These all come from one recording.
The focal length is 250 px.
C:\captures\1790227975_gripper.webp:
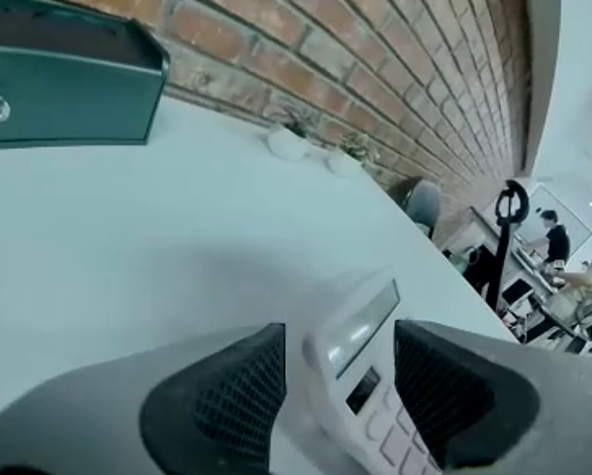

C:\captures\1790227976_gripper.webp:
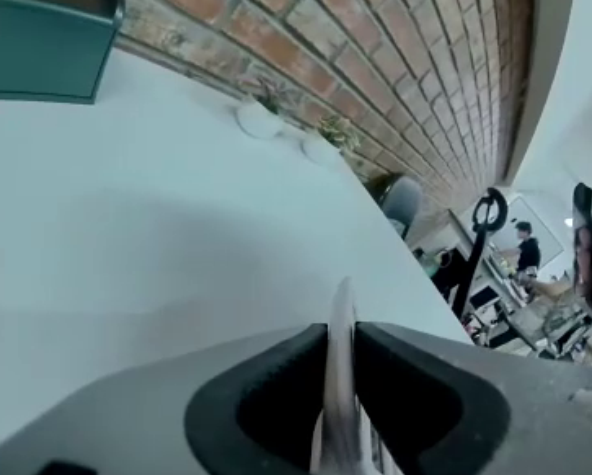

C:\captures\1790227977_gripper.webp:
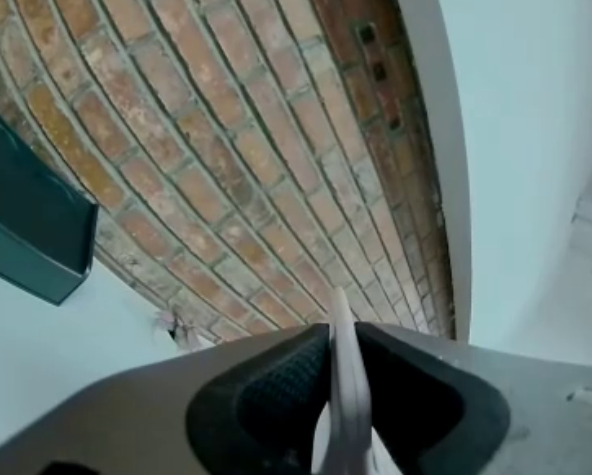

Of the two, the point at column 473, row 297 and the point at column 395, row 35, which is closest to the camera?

the point at column 395, row 35

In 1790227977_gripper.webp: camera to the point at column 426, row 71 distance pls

13.9 inches

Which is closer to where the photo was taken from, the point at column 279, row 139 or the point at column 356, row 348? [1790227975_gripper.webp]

the point at column 356, row 348

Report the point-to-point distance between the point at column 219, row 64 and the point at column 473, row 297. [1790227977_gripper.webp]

41.7 inches

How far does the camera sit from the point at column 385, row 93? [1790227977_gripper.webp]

16.9 inches

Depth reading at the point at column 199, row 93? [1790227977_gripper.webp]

13.3 inches

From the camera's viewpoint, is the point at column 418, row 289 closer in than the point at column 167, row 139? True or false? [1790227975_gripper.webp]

false

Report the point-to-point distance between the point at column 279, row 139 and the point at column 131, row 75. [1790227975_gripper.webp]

7.9 inches

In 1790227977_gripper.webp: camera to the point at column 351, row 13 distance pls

12.8 inches

